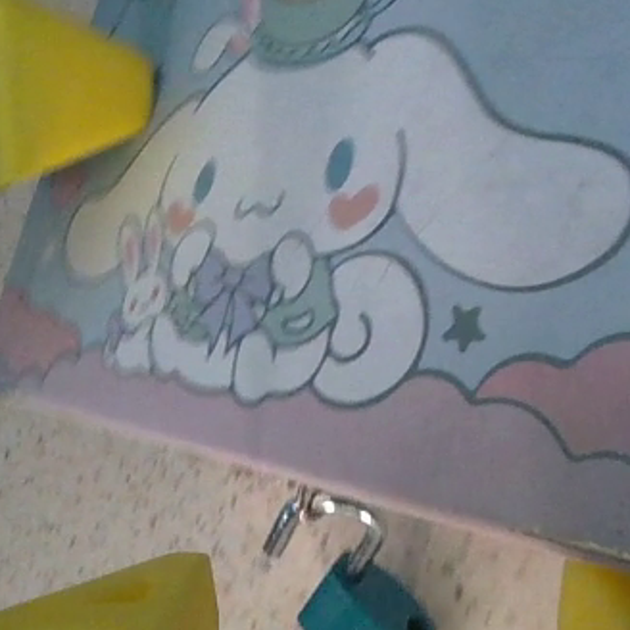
Are you pointing at the small bluish padlock closely enough that the miss is under 0.02 metres?
No
How far past the fingertips, in the pointing direction, is the lavender-blue cartoon-printed tin box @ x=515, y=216? Use a full sentence.
Counting only the direction the gripper points, the lavender-blue cartoon-printed tin box is ahead of the jaw tips by 0.016 metres.
Estimate the camera's range to the small bluish padlock. Tell me briefly.
The depth of the small bluish padlock is 0.151 metres.
What planar move lines the claw up with the lavender-blue cartoon-printed tin box, no forward motion? Use a full sentence.
The in-plane displacement between the gripper axis and the lavender-blue cartoon-printed tin box amounts to 0.015 metres right and 0.043 metres up.
